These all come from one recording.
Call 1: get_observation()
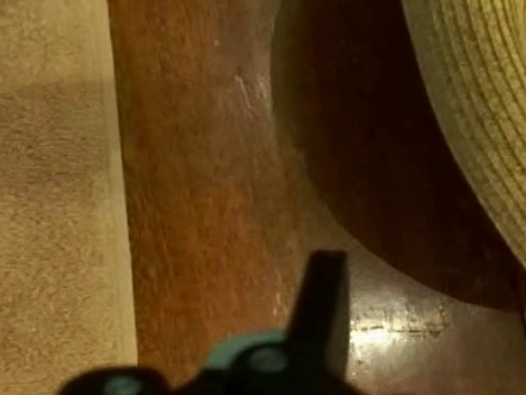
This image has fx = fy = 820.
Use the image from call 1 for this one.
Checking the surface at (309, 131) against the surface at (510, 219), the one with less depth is the surface at (510, 219).
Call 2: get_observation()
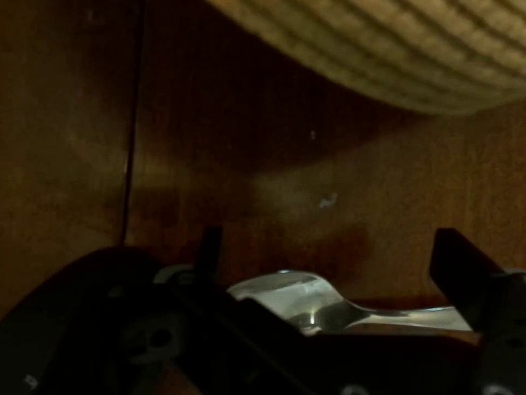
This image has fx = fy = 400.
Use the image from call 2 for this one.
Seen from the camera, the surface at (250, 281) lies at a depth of 18 cm.
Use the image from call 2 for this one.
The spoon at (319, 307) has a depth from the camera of 18 cm.
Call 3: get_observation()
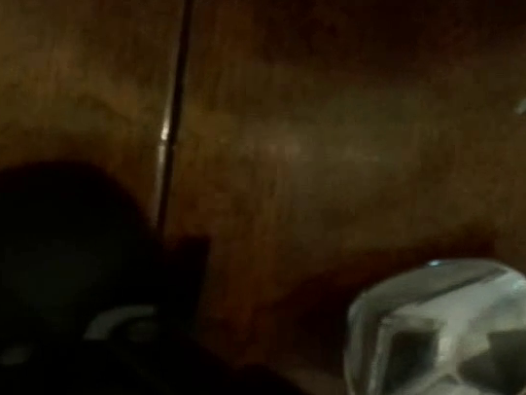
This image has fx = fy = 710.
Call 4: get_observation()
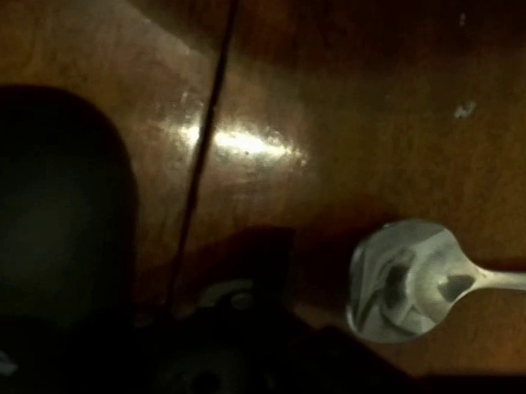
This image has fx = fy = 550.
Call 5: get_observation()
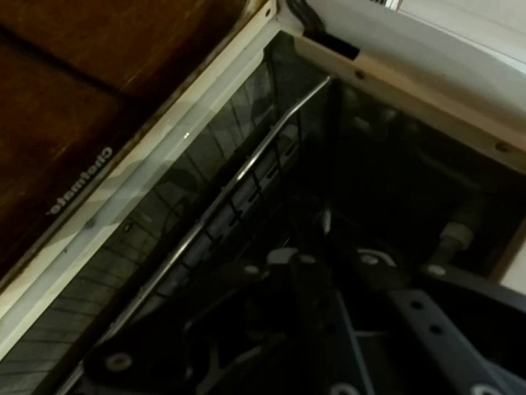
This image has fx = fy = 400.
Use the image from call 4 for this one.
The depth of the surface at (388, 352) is 19 cm.
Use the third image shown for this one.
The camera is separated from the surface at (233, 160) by 17 cm.
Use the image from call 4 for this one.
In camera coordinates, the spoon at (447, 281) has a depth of 18 cm.
